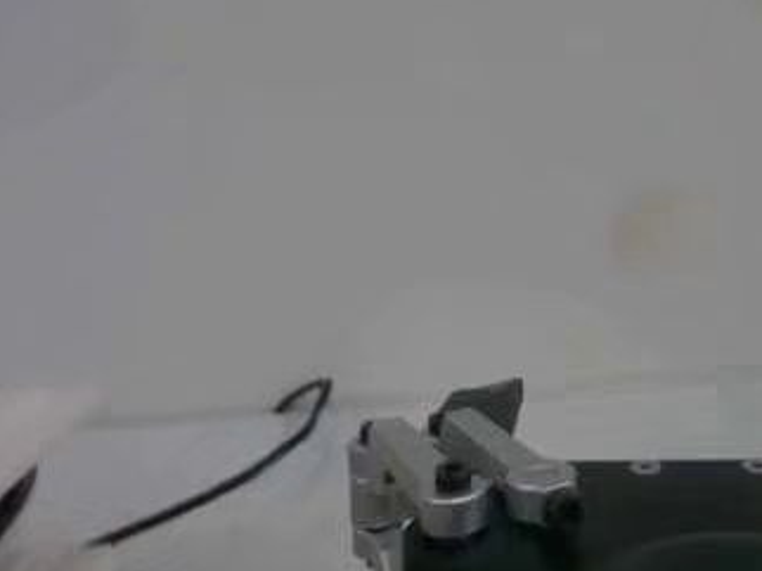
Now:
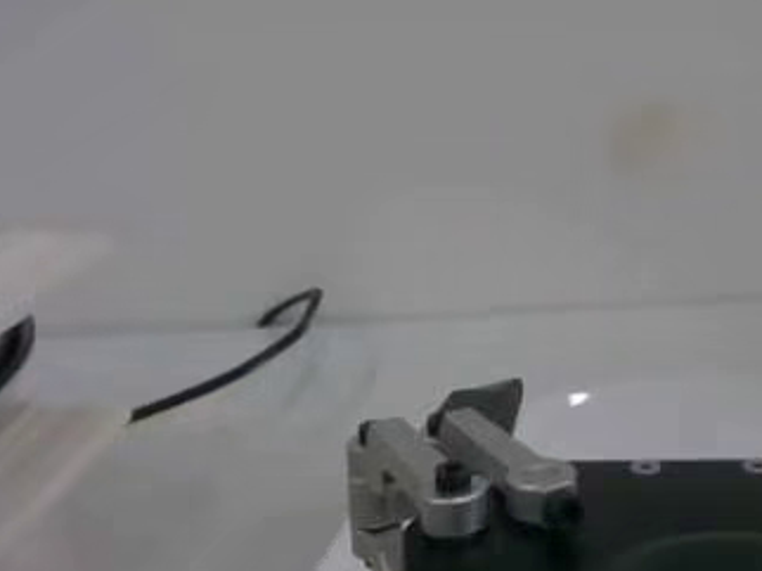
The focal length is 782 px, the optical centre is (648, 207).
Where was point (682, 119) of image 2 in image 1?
[683, 196]
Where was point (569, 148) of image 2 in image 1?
[572, 229]
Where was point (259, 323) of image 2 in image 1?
[275, 410]
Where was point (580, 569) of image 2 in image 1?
on the gripper
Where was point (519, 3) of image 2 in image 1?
[517, 92]
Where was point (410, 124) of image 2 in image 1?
[416, 213]
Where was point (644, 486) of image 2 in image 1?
on the gripper
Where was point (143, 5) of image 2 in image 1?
[158, 111]
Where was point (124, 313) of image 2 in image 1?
[145, 406]
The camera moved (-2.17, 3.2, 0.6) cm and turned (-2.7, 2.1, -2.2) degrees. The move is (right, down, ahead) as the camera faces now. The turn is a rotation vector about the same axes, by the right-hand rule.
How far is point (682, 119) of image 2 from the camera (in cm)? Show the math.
In image 1: (683, 196)
Lens distortion: small
Without the rotation = (683, 196) rotated by (2.7, -2.1, 2.2) degrees = (655, 160)
Parallax in y = 160 - 119 = 41 px
Pixels from centre = 160 - 207 = -47 px
Depth = (focal length * move down - pixels from centre * move ahead) / parallax = (782 * 3.2 - (-47) * 0.6) / 41 = (2502.4 - (-28.2)) / 41 = 2530.6 / 41 = 61.7 cm
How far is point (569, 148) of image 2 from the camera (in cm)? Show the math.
In image 1: (572, 229)
Lens distortion: small
Without the rotation = (572, 229) rotated by (2.7, -2.1, 2.2) degrees = (543, 189)
Parallax in y = 189 - 148 = 41 px
Pixels from centre = 189 - 207 = -18 px
Depth = (focal length * move down - pixels from centre * move ahead) / parallax = (782 * 3.2 - (-18) * 0.6) / 41 = (2502.4 - (-10.8)) / 41 = 2513.2 / 41 = 61.3 cm
